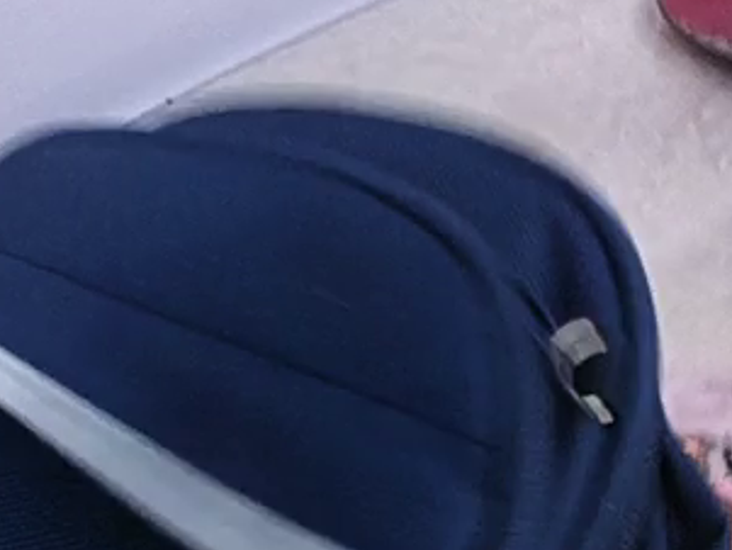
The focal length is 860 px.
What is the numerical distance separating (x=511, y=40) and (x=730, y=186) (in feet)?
0.597

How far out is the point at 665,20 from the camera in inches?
20.44

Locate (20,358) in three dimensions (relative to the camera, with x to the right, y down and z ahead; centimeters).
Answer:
(-6.0, 1.4, 14.1)

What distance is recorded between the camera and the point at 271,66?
526 millimetres

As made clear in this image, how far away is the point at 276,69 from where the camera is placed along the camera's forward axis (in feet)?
1.724

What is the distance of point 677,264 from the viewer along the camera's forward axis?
35.9 centimetres

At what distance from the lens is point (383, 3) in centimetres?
57.7

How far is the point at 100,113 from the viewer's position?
511 millimetres

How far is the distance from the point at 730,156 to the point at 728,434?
0.574 ft

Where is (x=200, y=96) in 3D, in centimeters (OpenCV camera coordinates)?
(-10.1, -11.2, 51.9)

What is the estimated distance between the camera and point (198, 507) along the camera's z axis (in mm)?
113

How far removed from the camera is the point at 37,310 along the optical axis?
0.487 ft

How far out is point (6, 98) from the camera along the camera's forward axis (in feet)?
1.526

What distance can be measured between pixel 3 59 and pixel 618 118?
13.47 inches

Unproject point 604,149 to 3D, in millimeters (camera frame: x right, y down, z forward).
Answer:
(120, -65, 424)
